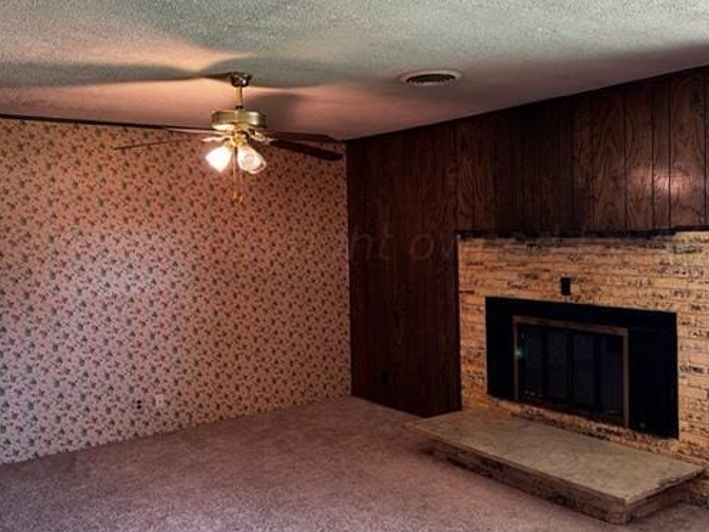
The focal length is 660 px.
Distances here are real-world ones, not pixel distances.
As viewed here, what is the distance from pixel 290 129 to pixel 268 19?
2.76 m

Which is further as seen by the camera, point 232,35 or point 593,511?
point 593,511

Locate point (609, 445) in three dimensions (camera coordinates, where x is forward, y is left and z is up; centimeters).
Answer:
(402, -156, -109)

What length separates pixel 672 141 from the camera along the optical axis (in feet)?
12.1

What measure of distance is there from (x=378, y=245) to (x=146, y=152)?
2136 mm

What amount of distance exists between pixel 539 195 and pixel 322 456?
2.35m

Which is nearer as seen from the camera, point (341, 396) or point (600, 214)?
point (600, 214)

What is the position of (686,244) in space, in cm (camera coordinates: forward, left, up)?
(365, -187, 12)

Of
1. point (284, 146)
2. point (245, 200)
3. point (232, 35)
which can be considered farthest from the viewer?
point (245, 200)

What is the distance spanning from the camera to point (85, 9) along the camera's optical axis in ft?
7.79

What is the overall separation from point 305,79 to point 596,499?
9.00ft

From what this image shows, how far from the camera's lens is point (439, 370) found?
5434 mm

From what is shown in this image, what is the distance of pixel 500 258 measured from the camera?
188 inches

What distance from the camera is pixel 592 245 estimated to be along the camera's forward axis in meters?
4.15

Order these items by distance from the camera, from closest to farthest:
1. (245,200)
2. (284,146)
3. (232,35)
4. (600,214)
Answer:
(232,35), (284,146), (600,214), (245,200)

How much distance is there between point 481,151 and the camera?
4911mm

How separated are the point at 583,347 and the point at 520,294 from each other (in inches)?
23.6

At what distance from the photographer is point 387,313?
5924 mm

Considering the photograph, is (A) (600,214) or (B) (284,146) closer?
(B) (284,146)

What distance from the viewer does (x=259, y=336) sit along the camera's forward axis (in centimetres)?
578

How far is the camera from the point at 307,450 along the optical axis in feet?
15.6

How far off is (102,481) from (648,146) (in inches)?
156

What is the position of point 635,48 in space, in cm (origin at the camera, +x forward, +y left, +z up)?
(307, -133, 103)
